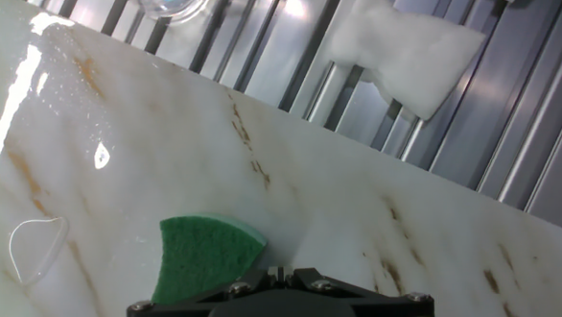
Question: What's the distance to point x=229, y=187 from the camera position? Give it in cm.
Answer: Depth: 34.9 centimeters.

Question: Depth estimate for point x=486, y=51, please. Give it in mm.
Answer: Roughly 334 millimeters from the viewpoint.

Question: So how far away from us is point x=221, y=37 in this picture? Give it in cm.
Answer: That's 35.3 centimeters.

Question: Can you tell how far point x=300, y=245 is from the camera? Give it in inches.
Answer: It's 13.5 inches away.

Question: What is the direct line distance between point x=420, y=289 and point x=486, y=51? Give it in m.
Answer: It comes to 0.191 meters.

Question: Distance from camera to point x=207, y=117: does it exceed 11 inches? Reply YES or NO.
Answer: YES

